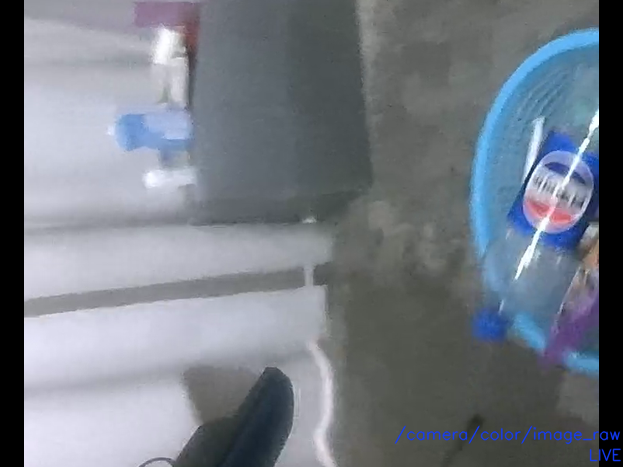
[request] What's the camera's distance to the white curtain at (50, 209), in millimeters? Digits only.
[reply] 1174
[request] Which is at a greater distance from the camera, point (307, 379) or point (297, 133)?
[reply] point (307, 379)
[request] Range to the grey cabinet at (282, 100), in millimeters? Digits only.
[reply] 1038
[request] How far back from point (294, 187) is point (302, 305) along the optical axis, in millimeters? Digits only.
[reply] 341
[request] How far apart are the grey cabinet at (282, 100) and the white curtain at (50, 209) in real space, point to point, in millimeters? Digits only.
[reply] 707
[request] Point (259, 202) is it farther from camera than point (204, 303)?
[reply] No.
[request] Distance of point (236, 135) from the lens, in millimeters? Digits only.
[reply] 998
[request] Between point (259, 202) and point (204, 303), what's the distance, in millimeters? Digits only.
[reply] 401
